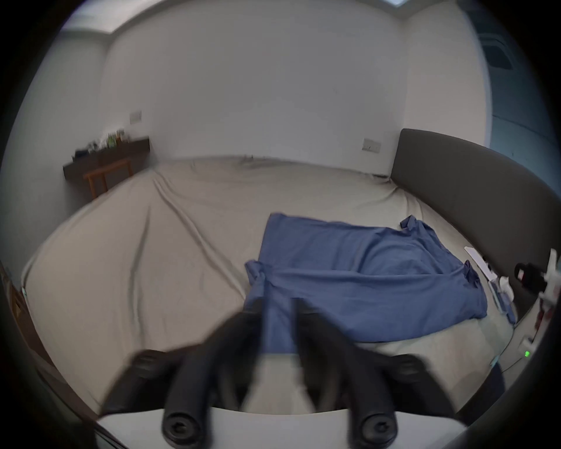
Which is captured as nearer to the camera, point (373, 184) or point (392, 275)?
point (392, 275)

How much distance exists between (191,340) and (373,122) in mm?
1616

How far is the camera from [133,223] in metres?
0.374

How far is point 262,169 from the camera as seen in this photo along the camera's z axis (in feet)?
3.097

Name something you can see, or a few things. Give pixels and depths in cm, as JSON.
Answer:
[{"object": "bunched sleeve", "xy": [256, 273], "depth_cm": 28.7}]

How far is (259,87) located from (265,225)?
115.8cm

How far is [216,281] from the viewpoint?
267mm

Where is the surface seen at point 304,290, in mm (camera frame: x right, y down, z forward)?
(40, 112, 271)

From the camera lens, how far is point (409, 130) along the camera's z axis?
91.7cm

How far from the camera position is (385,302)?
0.249 meters

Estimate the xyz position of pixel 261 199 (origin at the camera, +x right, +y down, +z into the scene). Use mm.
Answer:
(-68, -89, 573)

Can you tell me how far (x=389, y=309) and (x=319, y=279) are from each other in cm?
14.8

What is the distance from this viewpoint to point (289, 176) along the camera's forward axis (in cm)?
85.8

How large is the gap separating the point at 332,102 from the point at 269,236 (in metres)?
1.222

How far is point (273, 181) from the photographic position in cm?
76.3

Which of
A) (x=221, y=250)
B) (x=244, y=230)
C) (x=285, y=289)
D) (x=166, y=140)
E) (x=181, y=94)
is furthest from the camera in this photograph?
(x=166, y=140)

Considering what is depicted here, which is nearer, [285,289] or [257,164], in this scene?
[285,289]

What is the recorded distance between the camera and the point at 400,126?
1.044 meters
